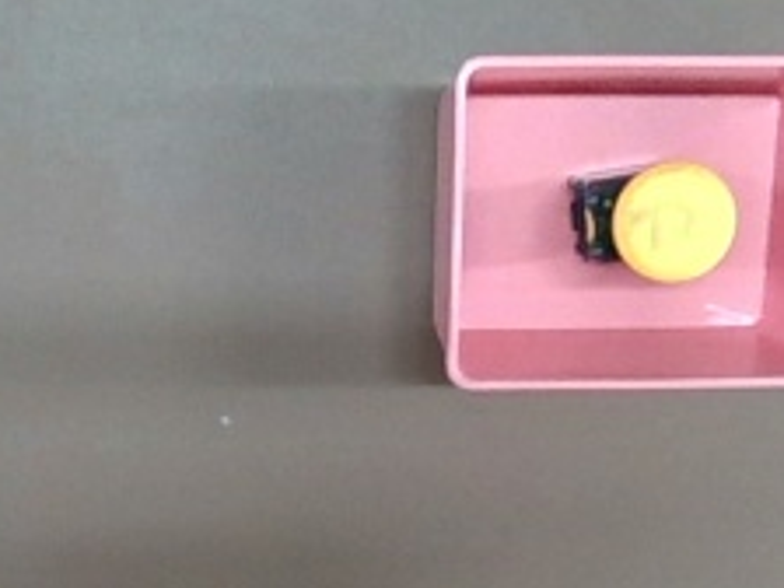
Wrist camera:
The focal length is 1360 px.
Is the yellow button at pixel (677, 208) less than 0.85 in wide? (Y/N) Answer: N
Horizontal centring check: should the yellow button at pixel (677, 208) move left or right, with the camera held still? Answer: left
